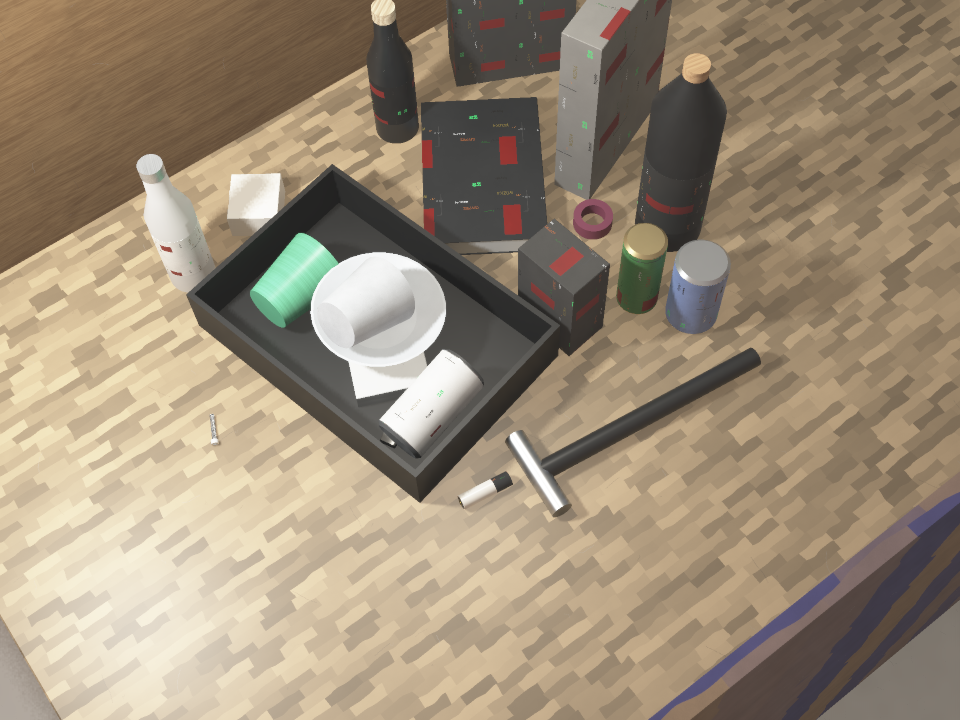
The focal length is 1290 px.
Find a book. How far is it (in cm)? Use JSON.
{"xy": [482, 173], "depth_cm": 171.9}
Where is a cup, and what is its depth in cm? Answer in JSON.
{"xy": [292, 280], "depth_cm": 158.5}
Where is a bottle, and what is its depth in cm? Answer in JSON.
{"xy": [681, 153], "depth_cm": 150.9}
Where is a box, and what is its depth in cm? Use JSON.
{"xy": [564, 283], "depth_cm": 149.5}
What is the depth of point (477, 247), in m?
1.683
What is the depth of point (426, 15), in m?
2.162
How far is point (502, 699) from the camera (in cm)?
141.1
